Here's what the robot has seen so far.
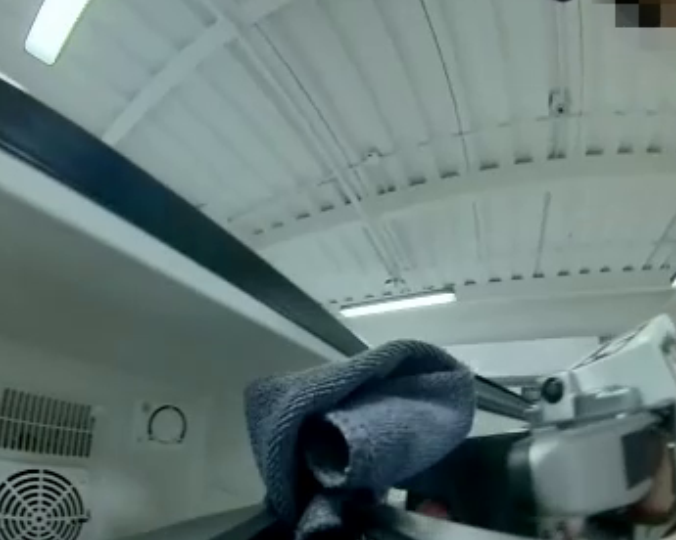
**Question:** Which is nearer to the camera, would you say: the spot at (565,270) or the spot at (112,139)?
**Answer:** the spot at (112,139)

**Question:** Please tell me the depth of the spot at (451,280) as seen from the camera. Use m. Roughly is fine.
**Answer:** 3.3 meters

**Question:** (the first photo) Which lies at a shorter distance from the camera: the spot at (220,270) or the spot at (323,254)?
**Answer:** the spot at (220,270)

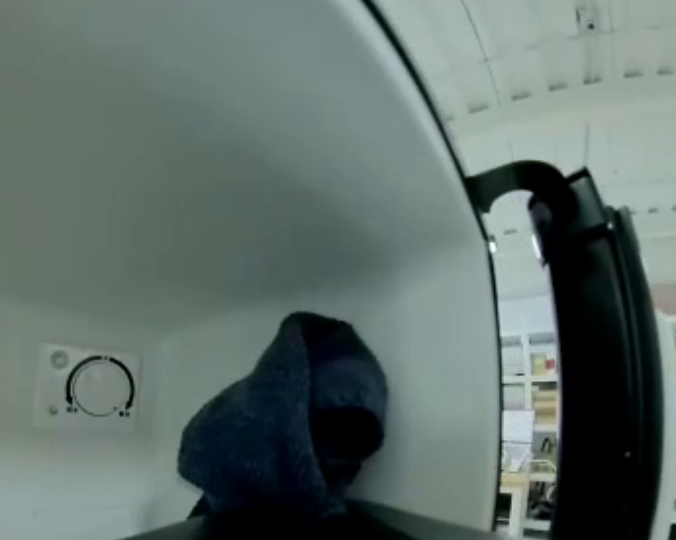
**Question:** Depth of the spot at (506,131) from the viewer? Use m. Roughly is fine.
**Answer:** 1.8 meters

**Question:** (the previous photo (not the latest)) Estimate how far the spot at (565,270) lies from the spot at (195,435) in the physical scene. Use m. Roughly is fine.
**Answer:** 3.6 meters

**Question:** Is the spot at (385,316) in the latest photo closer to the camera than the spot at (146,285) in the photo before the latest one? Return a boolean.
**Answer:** false

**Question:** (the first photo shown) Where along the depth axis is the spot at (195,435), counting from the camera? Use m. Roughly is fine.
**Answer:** 0.3 meters

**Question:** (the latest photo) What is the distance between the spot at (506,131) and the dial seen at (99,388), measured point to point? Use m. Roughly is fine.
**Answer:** 2.2 meters

